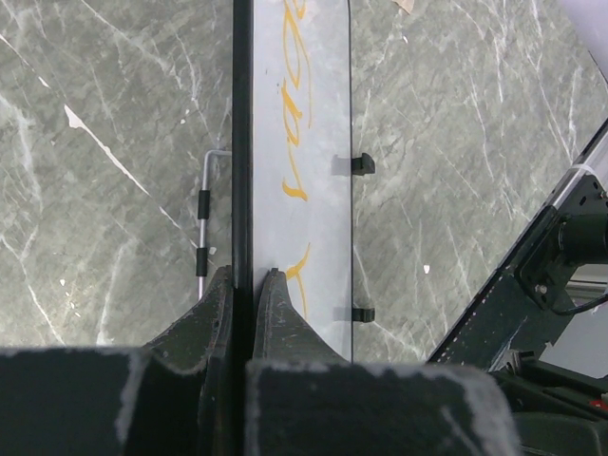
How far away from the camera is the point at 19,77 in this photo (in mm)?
314

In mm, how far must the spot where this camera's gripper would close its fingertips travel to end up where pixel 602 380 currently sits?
215

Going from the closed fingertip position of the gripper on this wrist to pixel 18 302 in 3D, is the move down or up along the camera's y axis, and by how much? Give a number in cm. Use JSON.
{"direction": "down", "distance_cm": 4.1}

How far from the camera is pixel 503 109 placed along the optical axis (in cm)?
54.0

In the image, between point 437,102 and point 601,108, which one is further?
point 601,108

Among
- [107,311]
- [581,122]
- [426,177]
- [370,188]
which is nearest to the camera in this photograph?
[107,311]

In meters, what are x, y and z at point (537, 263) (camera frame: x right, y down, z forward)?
(0.289, 0.045, 0.532)

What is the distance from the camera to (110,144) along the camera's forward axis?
1.118 ft

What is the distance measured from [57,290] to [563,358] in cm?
59.8

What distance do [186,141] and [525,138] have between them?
437 millimetres

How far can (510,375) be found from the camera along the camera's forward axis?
0.281 m

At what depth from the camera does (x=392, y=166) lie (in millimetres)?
464

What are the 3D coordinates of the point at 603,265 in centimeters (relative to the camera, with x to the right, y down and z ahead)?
(39.6, 5.0, 57.2)

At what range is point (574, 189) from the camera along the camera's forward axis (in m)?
0.573

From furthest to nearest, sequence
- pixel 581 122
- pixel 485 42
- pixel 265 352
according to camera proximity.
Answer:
pixel 581 122, pixel 485 42, pixel 265 352

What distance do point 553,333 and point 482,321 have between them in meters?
0.119

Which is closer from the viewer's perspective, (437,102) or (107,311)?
(107,311)

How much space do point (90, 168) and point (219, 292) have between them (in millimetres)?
280

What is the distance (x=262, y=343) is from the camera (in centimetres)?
8.2

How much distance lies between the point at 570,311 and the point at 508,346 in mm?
111

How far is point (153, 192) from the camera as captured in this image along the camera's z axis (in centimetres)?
35.4

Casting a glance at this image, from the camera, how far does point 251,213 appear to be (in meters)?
0.126

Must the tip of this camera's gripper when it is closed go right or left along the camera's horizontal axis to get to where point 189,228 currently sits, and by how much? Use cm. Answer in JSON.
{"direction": "left", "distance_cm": 8.6}

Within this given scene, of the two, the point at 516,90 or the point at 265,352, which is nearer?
the point at 265,352

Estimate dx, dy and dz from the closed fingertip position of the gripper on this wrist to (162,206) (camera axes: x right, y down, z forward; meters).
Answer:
(-0.108, -0.037, 0.209)

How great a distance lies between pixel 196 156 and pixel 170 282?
0.385 feet

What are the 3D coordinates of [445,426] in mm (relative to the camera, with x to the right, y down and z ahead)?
(11, 16, 33)
